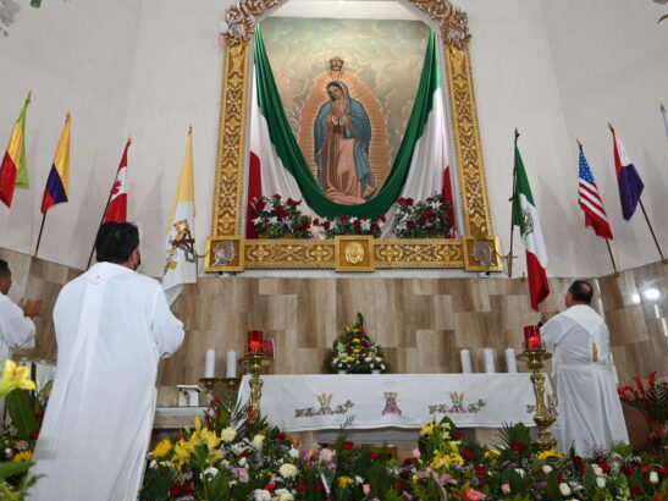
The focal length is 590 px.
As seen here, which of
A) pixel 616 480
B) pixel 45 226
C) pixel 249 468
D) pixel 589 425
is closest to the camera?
pixel 616 480

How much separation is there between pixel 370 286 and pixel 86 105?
4.50 metres

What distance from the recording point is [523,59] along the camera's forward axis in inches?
358

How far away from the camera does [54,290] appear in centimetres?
685

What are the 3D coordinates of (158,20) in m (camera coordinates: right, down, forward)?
(-2.70, -3.54, 9.08)

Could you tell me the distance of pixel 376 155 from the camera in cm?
899

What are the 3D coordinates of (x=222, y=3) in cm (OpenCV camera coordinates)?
(-174, -388, 927)

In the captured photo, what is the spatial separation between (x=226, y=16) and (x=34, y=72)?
9.80ft

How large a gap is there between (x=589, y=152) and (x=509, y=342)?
3106 mm

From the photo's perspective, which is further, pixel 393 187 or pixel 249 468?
pixel 393 187

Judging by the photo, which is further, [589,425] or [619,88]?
[619,88]

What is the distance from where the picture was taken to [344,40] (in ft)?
32.4

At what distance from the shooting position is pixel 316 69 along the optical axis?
378 inches

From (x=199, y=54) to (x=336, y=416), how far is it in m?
5.97

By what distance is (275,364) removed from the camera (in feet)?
22.8

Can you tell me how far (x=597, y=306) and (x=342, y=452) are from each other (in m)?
5.37

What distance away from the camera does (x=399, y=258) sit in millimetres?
7642

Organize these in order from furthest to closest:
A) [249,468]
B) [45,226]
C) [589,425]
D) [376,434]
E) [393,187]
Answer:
[393,187] > [45,226] > [376,434] > [589,425] > [249,468]

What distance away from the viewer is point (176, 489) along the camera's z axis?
2836 millimetres

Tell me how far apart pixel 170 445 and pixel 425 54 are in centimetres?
786

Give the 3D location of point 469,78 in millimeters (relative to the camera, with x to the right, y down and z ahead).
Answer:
(2028, -2568, 8851)

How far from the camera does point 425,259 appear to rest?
765cm

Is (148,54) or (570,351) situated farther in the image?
(148,54)
